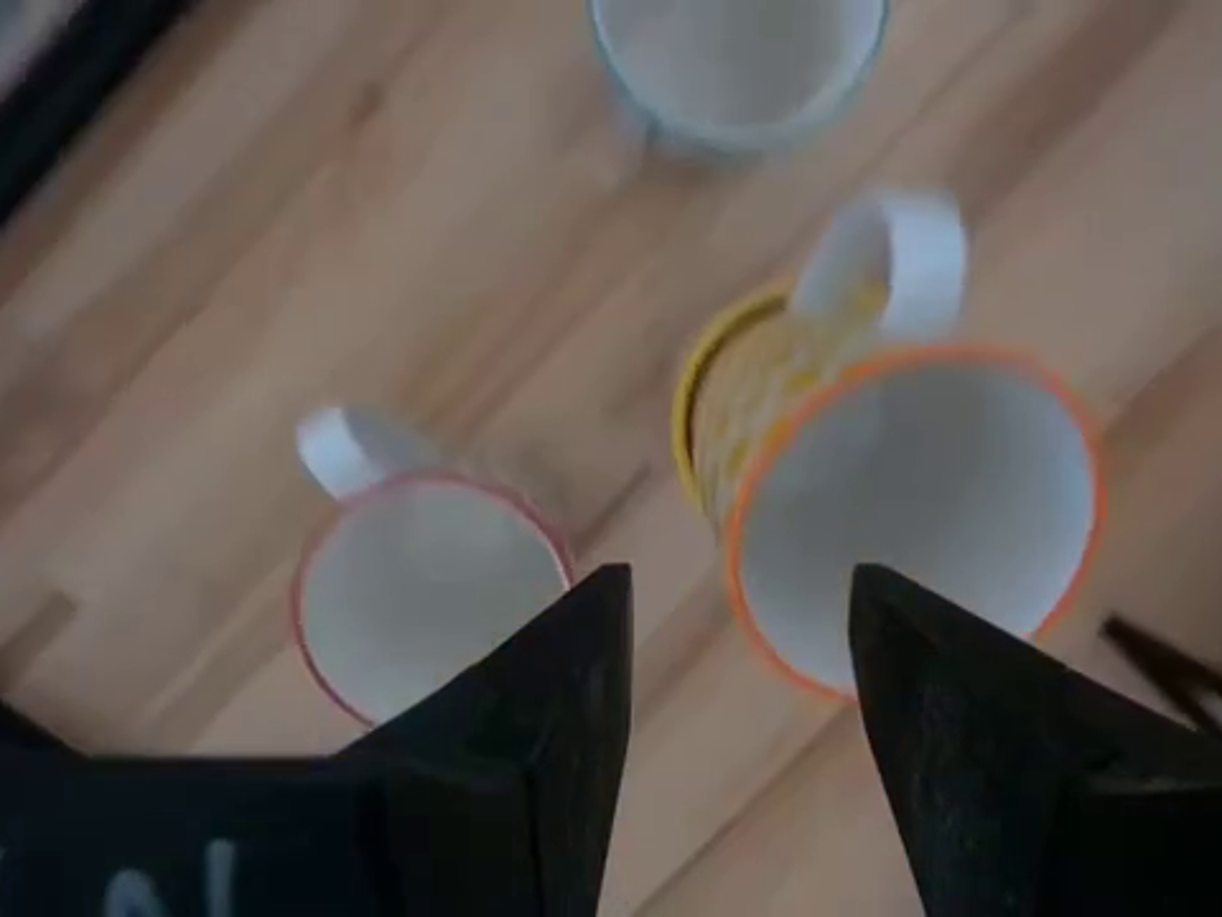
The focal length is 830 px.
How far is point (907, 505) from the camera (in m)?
0.169
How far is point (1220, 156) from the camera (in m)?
0.353
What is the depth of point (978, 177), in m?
0.344
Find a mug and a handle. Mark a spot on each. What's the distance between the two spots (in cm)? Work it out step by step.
Mug: at (434, 569), depth ~ 26.0 cm
Handle: at (360, 447), depth ~ 25.0 cm
Difference in the image plane ~ 4.3 cm
Depth difference = 26.0 - 25.0 = 1.0 cm
Straight-line distance = sqrt(difference in the image plane**2 + depth difference**2) = sqrt(4.3**2 + 1.0**2) = 4.4 cm
